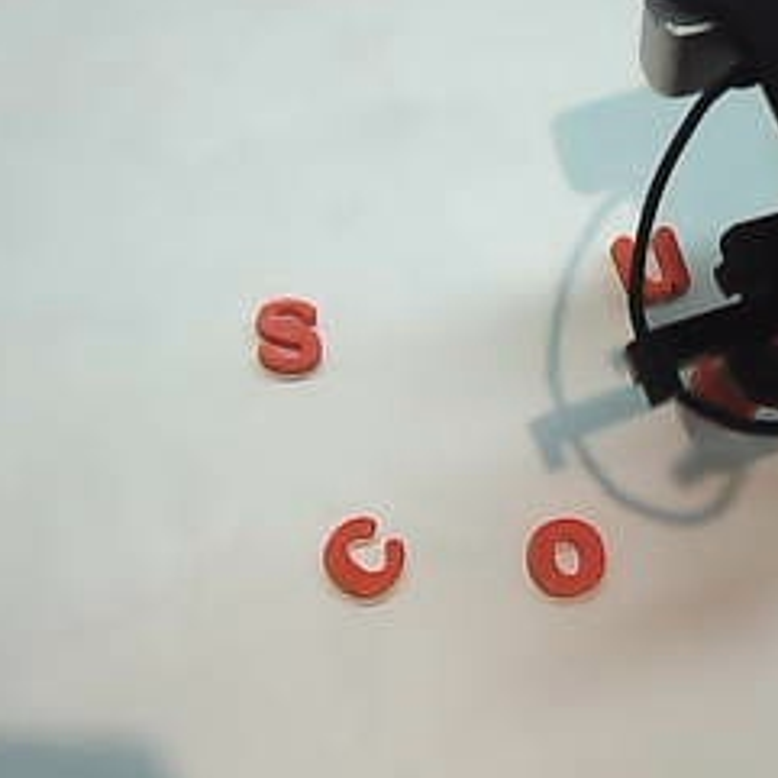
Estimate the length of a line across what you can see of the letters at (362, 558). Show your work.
Real span ≈ 2.5 cm
Edges: (334, 530), (391, 587)
Apparent span = √((391 - 334)² + (587 - 530)²) = 81 px
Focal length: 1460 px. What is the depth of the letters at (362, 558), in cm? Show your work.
Distance from the camera = focal length × real span / apparent span = 1460 × 2.5 / 81 = 45.1 cm
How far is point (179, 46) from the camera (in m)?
0.482
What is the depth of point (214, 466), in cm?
44.2
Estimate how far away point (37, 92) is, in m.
0.467
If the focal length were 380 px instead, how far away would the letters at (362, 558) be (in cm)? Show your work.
Distance from the camera = focal length × real span / apparent span = 380 × 2.5 / 81 = 11.7 cm
